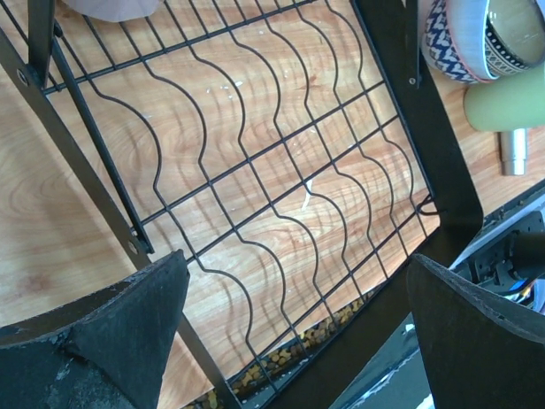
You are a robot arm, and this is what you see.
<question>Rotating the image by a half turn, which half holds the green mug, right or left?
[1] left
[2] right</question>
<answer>1</answer>
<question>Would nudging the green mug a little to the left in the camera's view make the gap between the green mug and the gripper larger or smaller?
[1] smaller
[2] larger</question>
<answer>1</answer>
